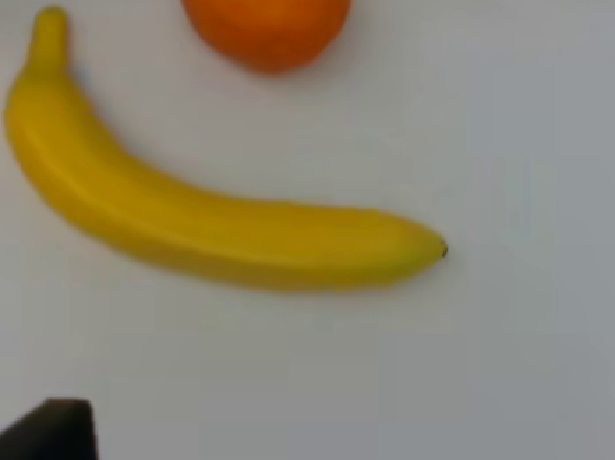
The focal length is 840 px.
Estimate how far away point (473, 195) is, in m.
0.411
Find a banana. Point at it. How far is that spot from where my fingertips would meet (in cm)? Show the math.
Where the fingertips would meet: pixel (411, 442), depth ≈ 12.0 cm
Banana: pixel (204, 215), depth ≈ 33.1 cm
Forward = object depth - fingertip depth = 33.1 - 12.0 = 21.1 cm
Right of the fingertips ≈ -7.3 cm
Down from the fingertips ≈ -3.5 cm
Distance = sqrt(forward^2 + right^2 + down^2) = sqrt(21.1^2 + (-7.3)^2 + (-3.5)^2) = 22.6 cm
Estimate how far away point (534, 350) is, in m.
0.403
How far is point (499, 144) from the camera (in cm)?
42.3
